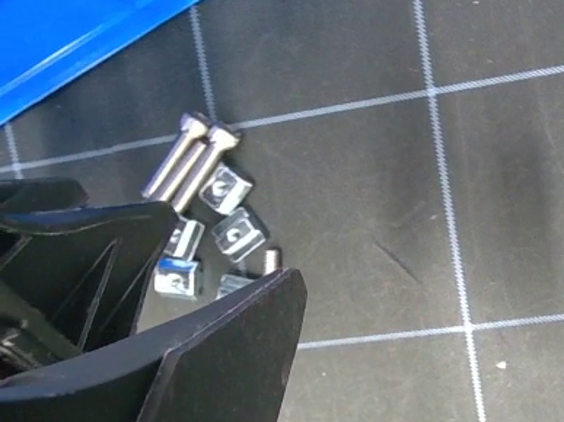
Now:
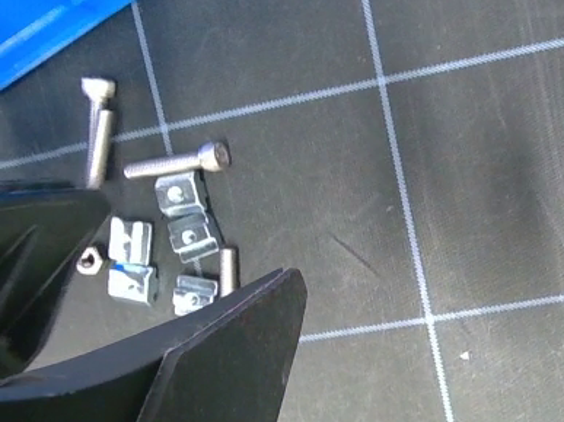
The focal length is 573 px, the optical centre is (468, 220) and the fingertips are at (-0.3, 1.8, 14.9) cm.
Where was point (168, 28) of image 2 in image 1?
[224, 32]
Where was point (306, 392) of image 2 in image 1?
[342, 394]
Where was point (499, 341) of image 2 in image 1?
[536, 352]
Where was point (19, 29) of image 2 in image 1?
[85, 32]
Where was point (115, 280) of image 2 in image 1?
[161, 275]
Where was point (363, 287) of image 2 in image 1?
[403, 293]
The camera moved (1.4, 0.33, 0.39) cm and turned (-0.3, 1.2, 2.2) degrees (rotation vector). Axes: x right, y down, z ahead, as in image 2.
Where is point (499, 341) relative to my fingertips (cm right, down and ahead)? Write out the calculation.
In image 1: (536, 352)
Lens distortion: small
With the camera's turn undone = (536, 352) rotated by (0.3, -1.2, -2.2) degrees = (529, 346)
Parallax in x = 529 - 499 = 30 px
Pixels from centre = 529 - 468 = 61 px
Depth = (focal length · move right - pixels from centre · move ahead) / parallax = (573 · 1.4 - 61 · 0.39) / 30 = (802.2 - 23.79) / 30 = 778.41 / 30 = 25.9 cm
Right of the camera = (x - centre x) · depth / focal length = (499 - 468) · 25.9 / 573 = 1.4 cm
Down from the camera = (y - centre y) · depth / focal length = (341 - 220) · 25.9 / 573 = 5.5 cm
From the fingertips = (right, down, depth) - fingertips = (1.4, 5.5, 25.9) - (-0.3, 1.8, 14.9) = (1.7, 3.7, 11.0) cm
Between the fingers? no
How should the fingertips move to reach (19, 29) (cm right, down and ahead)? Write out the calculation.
In image 1: (85, 32)
Lens distortion: small
With the camera's turn undone = (85, 32) rotated by (0.3, -1.2, -2.2) degrees = (60, 41)
Parallax in x = 60 - 19 = 41 px
Pixels from centre = 60 - 468 = -408 px
Depth = (focal length · move right - pixels from centre · move ahead) / parallax = (573 · 1.4 - (-408) · 0.39) / 41 = (802.2 - (-159.12)) / 41 = 961.32 / 41 = 23.4 cm
Right of the camera ≈ -18.6 cm
Down from the camera ≈ -7.9 cm
From the fingertips = (right, down, depth) - fingertips = (-18.6, -7.9, 23.4) - (-0.3, 1.8, 14.9) = (-18.3, -9.7, 8.5) cm
Between the fingers? no
